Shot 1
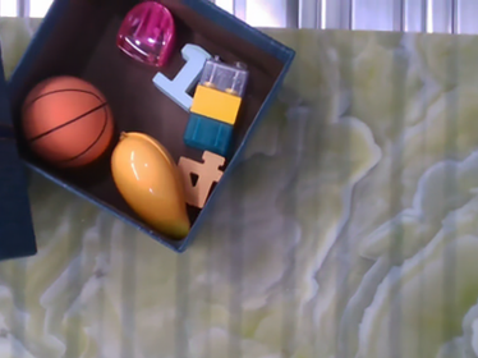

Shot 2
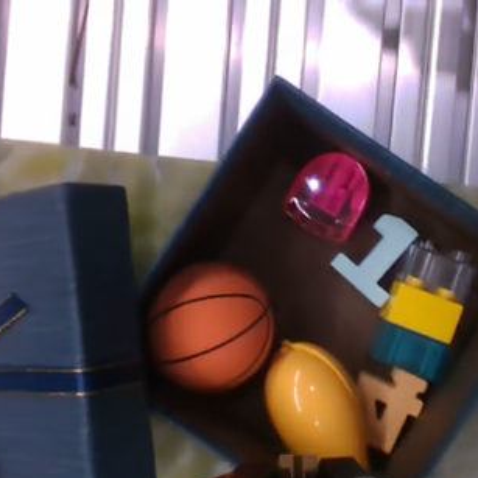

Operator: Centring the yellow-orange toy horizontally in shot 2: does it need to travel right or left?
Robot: left
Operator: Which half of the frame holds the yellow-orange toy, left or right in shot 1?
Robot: left
